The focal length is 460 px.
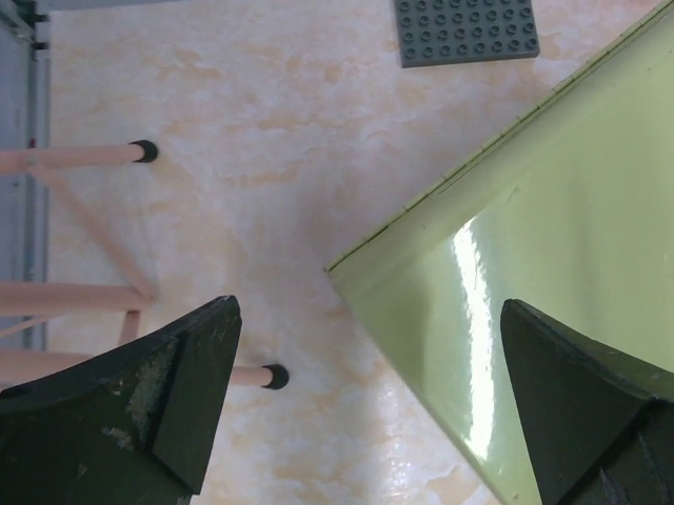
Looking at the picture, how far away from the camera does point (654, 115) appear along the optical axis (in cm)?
19.7

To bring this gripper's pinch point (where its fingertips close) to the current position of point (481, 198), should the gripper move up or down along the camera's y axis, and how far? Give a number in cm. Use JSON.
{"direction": "up", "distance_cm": 4.3}

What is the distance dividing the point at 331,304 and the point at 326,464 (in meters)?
0.13

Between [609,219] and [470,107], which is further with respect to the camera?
[470,107]

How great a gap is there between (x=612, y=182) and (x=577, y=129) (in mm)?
28

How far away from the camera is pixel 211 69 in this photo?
1.406ft

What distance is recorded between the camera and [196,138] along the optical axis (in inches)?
16.47

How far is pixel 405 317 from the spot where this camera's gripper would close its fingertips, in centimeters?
4.4

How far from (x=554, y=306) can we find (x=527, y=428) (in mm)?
85

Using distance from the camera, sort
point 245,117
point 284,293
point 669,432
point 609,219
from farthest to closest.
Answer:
point 245,117, point 284,293, point 609,219, point 669,432

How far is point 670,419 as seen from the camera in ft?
0.20

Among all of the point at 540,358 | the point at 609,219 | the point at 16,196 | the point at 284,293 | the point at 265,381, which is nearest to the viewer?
the point at 540,358

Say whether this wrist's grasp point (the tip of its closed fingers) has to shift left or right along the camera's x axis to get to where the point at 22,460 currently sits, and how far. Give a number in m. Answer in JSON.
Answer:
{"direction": "left", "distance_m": 0.051}

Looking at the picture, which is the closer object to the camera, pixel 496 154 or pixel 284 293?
pixel 496 154

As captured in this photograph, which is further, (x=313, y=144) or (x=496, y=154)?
(x=313, y=144)

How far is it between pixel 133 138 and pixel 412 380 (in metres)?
0.35

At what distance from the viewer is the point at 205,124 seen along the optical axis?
42.0 centimetres

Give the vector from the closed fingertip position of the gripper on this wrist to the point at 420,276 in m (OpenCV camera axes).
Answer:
(0.025, -0.009, 0.040)

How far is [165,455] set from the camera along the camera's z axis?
10.0 centimetres

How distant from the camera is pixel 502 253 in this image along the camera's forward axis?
0.625 feet

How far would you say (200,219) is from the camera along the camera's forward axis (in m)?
0.41

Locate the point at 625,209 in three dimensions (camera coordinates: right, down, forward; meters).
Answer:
(0.129, -0.019, 0.194)

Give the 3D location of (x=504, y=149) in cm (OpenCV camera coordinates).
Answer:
(7.7, -4.7, 20.3)

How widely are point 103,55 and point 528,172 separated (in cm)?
41.5

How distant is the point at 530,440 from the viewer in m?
0.12

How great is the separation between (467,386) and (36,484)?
15.8 centimetres

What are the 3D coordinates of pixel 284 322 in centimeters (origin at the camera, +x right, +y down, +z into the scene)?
(-4.3, 5.9, 38.8)
